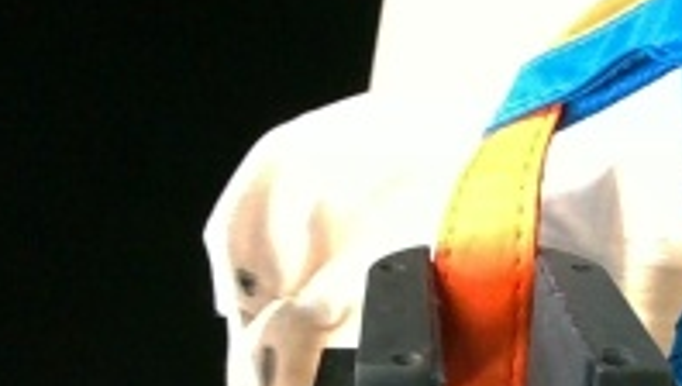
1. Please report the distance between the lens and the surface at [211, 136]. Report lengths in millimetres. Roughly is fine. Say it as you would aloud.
One thousand three hundred forty-one millimetres
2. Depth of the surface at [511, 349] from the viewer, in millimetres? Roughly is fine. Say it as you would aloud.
One hundred ten millimetres
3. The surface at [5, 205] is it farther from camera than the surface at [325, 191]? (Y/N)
Y
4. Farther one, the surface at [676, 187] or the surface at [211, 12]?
The surface at [211, 12]
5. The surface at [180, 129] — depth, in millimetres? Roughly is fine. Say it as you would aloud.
One thousand three hundred seventeen millimetres
